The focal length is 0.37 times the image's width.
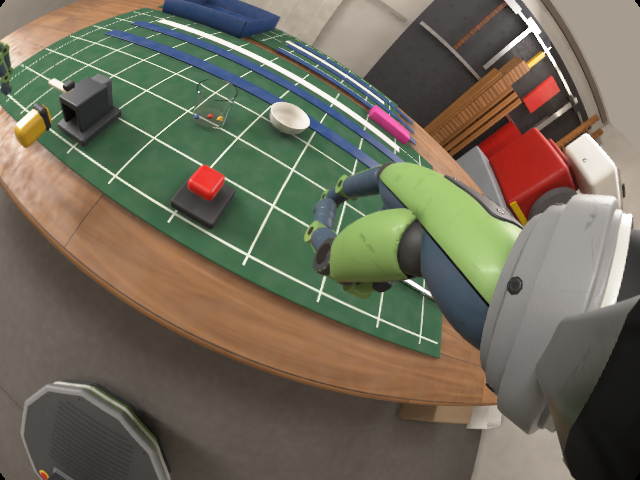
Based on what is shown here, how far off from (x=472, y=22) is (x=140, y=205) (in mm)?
2874

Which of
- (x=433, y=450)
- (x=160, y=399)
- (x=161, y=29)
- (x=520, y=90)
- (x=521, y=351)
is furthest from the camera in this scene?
(x=520, y=90)

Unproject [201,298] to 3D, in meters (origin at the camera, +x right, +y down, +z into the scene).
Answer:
(-0.187, 0.092, 0.337)

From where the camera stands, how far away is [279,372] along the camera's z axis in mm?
349

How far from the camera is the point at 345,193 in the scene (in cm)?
17.2

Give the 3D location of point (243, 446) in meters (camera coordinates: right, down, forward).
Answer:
(-0.349, 0.941, 0.759)

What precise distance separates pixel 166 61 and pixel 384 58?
2285 mm

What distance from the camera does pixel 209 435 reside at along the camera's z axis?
716 millimetres

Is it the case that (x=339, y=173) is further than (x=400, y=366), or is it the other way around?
(x=339, y=173)

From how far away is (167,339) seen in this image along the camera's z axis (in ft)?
2.701

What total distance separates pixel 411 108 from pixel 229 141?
8.374 feet

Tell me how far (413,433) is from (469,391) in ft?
3.524

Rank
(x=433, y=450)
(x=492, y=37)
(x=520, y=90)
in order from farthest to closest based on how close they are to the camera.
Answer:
(x=520, y=90), (x=492, y=37), (x=433, y=450)

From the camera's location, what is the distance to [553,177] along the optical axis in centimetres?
113.3

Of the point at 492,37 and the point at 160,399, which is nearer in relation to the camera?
the point at 160,399

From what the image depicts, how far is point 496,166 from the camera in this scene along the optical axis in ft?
5.686

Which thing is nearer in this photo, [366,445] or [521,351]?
[521,351]

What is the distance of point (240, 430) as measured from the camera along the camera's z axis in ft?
2.604

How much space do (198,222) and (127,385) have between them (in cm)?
92.2

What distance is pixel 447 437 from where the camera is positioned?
1.298 m

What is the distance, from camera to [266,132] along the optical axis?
1.780ft

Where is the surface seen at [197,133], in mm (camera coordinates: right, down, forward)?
(-268, -233, 438)

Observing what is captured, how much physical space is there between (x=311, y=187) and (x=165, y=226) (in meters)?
0.326
